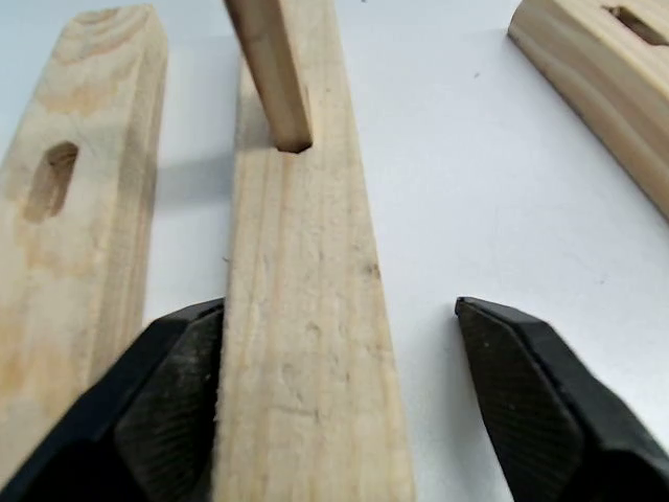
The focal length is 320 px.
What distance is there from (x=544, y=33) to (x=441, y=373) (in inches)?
6.82

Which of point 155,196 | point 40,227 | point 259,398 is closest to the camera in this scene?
point 259,398

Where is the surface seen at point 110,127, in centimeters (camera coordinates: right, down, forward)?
(-7.9, -5.0, 10.7)

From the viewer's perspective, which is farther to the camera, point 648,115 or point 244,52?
point 648,115

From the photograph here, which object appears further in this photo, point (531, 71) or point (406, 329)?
point (531, 71)

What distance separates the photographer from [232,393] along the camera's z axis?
6.3 centimetres

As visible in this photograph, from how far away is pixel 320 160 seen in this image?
0.292 ft

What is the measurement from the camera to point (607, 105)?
0.427 feet

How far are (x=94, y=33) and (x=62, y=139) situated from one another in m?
0.068

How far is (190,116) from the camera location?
14.1 centimetres

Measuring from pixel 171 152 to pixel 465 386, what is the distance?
0.457 ft

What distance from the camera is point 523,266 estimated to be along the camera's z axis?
105 millimetres

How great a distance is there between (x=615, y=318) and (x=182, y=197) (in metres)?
0.152

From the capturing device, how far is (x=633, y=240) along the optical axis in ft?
0.368

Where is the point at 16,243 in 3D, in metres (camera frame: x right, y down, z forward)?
(-0.090, -0.009, 0.086)

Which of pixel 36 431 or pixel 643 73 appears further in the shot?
pixel 643 73

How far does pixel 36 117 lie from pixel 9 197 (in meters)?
0.036

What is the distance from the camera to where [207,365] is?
0.244 feet

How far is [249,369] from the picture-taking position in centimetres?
6.5

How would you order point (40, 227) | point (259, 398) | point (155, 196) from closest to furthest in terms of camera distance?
1. point (259, 398)
2. point (40, 227)
3. point (155, 196)

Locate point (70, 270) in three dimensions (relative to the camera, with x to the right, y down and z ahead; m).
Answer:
(-0.071, -0.002, 0.083)

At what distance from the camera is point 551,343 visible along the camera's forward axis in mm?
64
